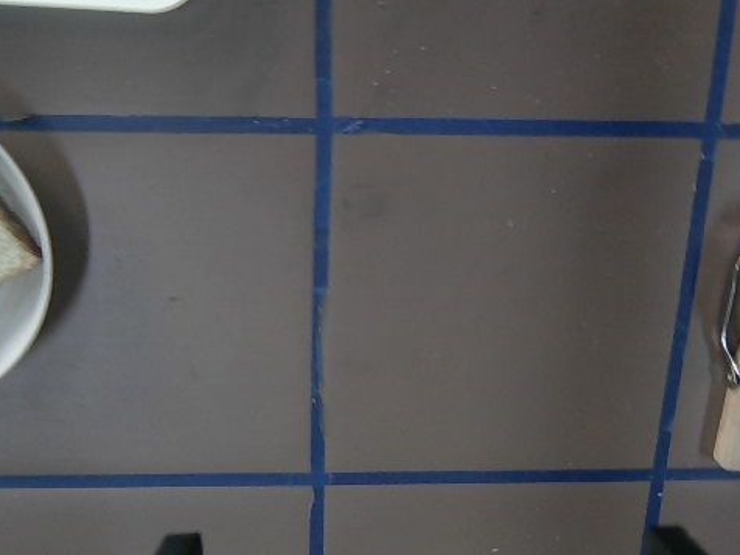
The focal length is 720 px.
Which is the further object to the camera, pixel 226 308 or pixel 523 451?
pixel 523 451

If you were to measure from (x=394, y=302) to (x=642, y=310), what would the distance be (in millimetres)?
164

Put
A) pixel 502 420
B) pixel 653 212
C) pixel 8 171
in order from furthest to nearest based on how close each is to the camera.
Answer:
pixel 502 420
pixel 653 212
pixel 8 171

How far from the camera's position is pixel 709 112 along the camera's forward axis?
1.455 feet

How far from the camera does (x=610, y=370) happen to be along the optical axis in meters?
0.485

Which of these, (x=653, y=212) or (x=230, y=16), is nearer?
(x=230, y=16)

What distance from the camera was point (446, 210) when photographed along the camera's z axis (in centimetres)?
45.2

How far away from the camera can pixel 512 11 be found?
0.423 meters

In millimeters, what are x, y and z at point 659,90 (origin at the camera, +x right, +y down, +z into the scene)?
(175, -113, 439)

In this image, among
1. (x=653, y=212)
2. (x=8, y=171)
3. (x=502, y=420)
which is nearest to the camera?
(x=8, y=171)

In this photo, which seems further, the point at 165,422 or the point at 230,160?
the point at 165,422

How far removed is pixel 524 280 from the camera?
466 mm

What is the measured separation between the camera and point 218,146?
43.6cm

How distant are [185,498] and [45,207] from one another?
0.703ft

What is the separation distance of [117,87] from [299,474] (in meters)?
0.275

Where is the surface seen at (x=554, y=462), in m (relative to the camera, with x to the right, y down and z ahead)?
(0.128, 0.128, 0.501)

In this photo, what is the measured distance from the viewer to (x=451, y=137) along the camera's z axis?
0.440 m

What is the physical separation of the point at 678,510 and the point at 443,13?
1.239ft

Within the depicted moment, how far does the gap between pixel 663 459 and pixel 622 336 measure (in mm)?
99

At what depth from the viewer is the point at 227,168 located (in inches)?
17.29

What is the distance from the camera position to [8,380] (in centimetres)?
46.7

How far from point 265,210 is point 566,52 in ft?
0.669

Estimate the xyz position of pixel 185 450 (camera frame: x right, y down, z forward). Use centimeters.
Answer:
(-12.4, 11.6, 48.5)
